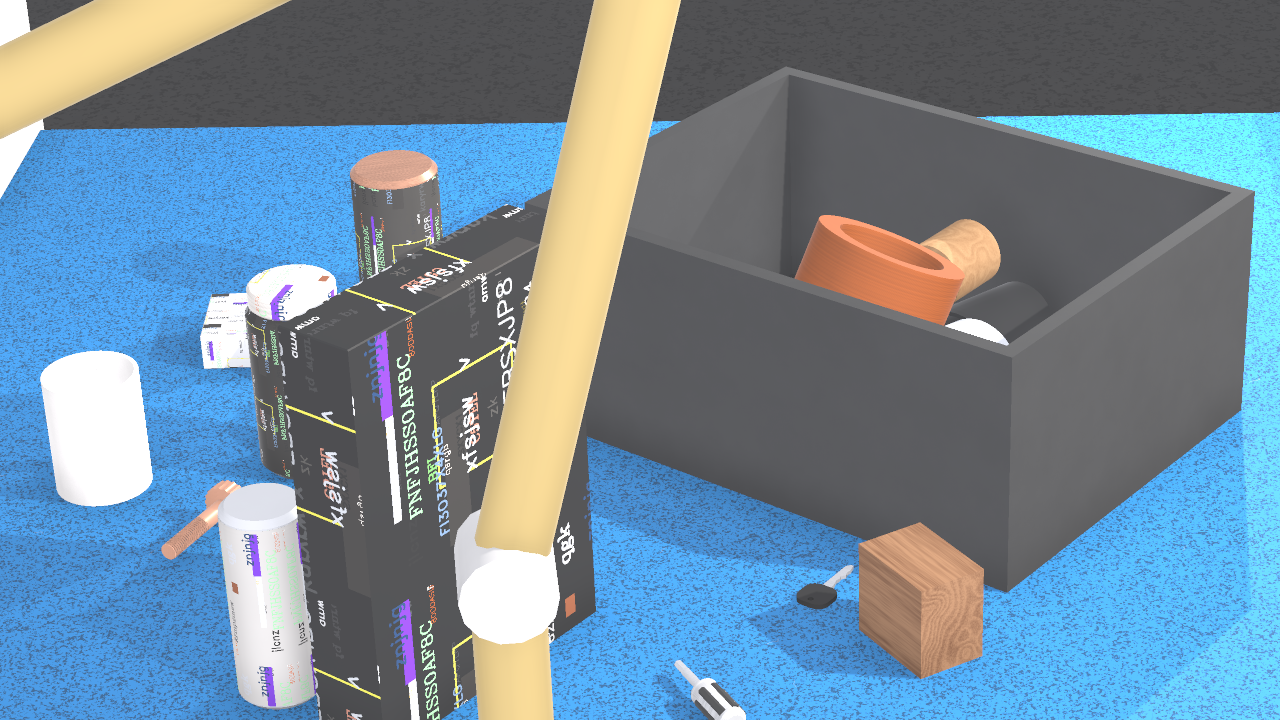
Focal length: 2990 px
Depth ordering question: the bolt near (x=200, y=521) in front of point (x=481, y=43) relative to the camera? Write 1 for yes and 0 for no.
1

I want to know how far the box near (x=412, y=466) is from the camera. Tell me briefly.
Roughly 1.72 m.

Which is further into the scene, point (x=583, y=120) or point (x=400, y=679)? Answer in a sentence.
Point (x=400, y=679) is further.

What is the depth value of the screwdriver near (x=711, y=697)? Tell me briefly.
Somewhere near 1.79 m.

Camera-to-mug near (x=96, y=428) range? Answer in a sentence.
I'd estimate 2.03 m.

